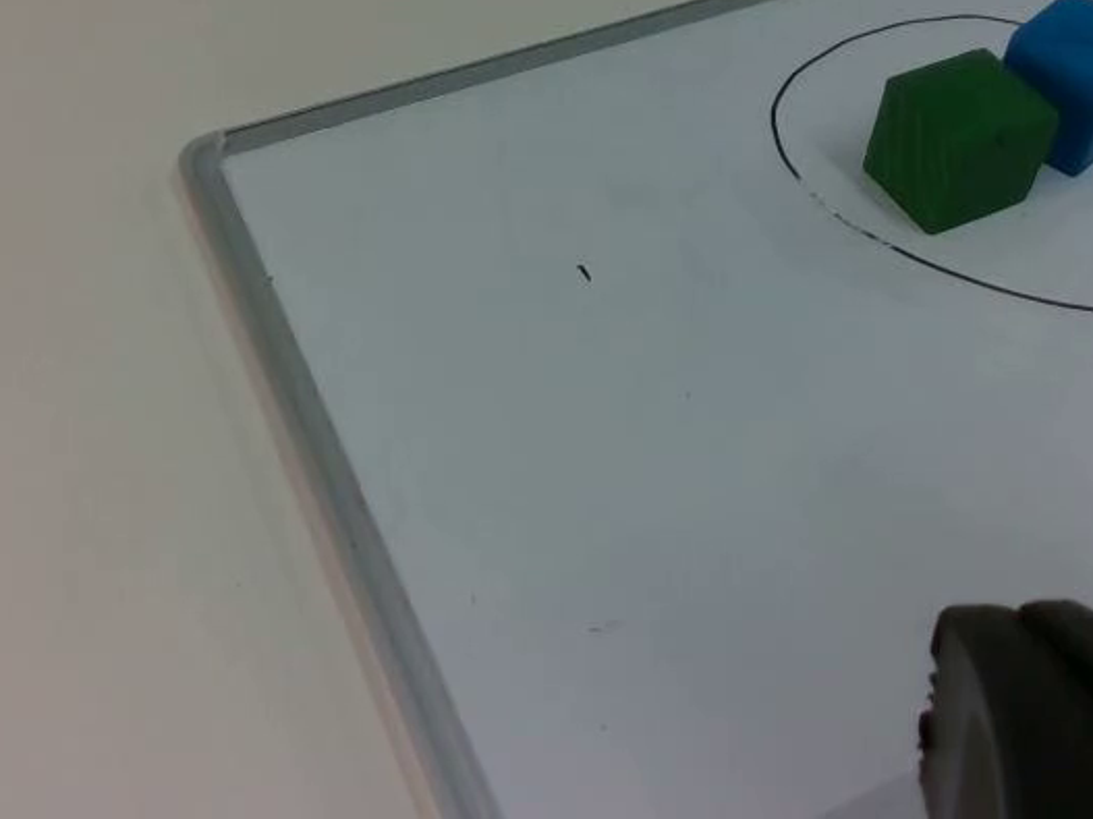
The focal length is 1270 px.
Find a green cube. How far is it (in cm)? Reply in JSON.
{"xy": [963, 133], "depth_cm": 50.1}
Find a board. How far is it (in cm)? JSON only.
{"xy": [668, 430], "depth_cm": 47.0}
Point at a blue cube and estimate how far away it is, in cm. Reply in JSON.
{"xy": [1083, 52], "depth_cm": 53.1}
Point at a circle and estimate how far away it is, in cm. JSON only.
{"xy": [1083, 247], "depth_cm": 53.2}
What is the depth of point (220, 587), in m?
0.429
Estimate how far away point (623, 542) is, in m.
0.438
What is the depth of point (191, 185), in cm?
56.6
